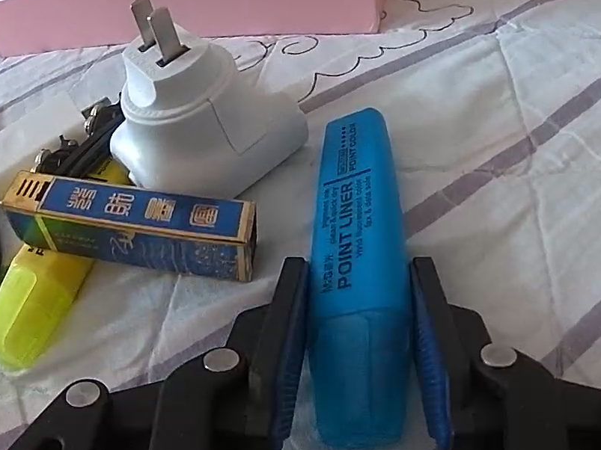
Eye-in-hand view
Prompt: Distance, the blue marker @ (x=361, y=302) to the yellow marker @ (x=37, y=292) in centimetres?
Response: 9.8 centimeters

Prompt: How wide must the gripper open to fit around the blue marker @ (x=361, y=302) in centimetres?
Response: 2.3 centimeters

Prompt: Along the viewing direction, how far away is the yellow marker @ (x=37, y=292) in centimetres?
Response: 11.0 centimeters

